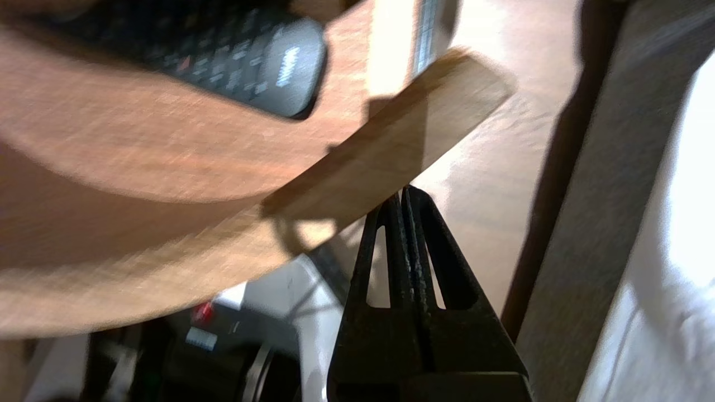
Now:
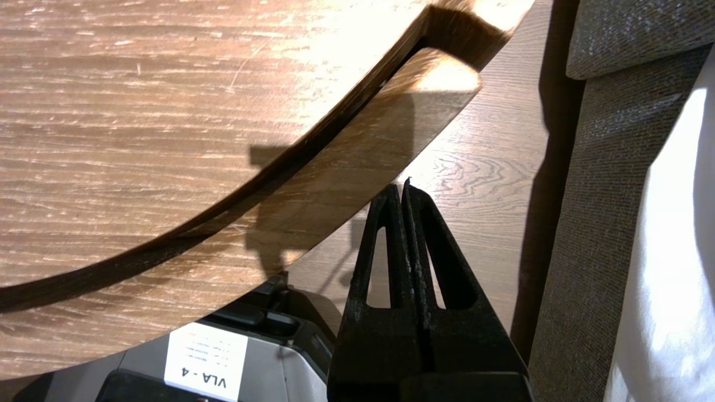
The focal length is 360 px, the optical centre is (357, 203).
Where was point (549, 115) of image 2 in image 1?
[584, 44]
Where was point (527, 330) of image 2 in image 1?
[533, 269]
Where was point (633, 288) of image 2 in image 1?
[653, 207]
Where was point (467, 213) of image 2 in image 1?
[482, 148]
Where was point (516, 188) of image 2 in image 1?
[538, 124]
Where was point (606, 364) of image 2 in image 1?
[615, 285]
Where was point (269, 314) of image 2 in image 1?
hidden
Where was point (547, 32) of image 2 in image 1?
out of view
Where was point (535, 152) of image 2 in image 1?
[563, 86]
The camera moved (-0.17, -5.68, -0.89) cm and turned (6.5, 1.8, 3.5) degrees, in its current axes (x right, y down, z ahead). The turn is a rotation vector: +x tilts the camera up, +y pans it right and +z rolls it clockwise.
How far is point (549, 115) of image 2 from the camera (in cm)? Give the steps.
Match in image 1: (584, 44)
Lens distortion: small
Without the rotation = (584, 44) rotated by (-6.5, -1.8, -3.5) degrees = (551, 81)
Parallax in y = 81 - 115 = -34 px
Pixels from centre = 81 - 203 = -122 px
Depth = (focal length * move down - pixels from centre * move ahead) / parallax = (360 * (-5.68) - (-122) * (-0.89)) / (-34) = (-2044.8 - 108.58) / (-34) = -2153.38 / (-34) = 63.3 cm
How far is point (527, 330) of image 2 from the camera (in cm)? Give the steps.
Match in image 1: (533, 269)
Lens distortion: small
Without the rotation = (533, 269) rotated by (-6.5, -1.8, -3.5) degrees = (528, 300)
Parallax in y = 300 - 330 = -30 px
Pixels from centre = 300 - 203 = 97 px
Depth = (focal length * move down - pixels from centre * move ahead) / parallax = (360 * (-5.68) - 97 * (-0.89)) / (-30) = (-2044.8 - (-86.33)) / (-30) = -1958.47 / (-30) = 65.3 cm
